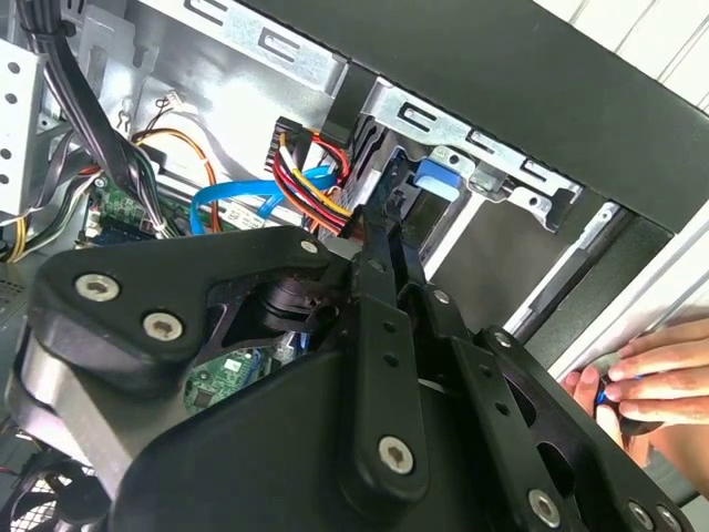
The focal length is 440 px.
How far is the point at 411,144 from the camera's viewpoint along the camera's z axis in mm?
163

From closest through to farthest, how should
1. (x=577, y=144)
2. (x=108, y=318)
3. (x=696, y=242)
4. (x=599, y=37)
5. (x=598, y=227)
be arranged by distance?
(x=108, y=318) < (x=577, y=144) < (x=598, y=227) < (x=599, y=37) < (x=696, y=242)

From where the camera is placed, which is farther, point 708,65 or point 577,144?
point 708,65

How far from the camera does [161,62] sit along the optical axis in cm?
28.2

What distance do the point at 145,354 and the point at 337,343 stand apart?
4.0 cm

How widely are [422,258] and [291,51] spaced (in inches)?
3.75

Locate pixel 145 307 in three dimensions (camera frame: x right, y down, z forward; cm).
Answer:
(-3.3, 0.7, 7.1)

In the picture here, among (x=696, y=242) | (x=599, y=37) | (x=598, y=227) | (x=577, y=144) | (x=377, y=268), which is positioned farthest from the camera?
(x=696, y=242)

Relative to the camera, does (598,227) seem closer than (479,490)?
No

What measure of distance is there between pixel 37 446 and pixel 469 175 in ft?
1.304

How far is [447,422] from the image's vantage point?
0.275 feet

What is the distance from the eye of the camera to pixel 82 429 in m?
0.066

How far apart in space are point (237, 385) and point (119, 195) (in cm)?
19.7

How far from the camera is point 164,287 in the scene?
76 millimetres

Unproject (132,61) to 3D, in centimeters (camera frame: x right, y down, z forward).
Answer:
(-11.5, -10.6, 22.8)

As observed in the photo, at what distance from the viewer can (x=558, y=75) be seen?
0.131 meters

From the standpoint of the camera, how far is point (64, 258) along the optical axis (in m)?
0.071

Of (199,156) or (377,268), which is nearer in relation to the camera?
(377,268)

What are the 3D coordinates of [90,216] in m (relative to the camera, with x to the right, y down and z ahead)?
(-0.189, -0.034, 0.314)

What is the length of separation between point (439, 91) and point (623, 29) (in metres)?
0.238

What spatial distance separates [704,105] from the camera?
1.005ft

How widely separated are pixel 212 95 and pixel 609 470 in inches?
11.66

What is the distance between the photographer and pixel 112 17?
0.715 ft
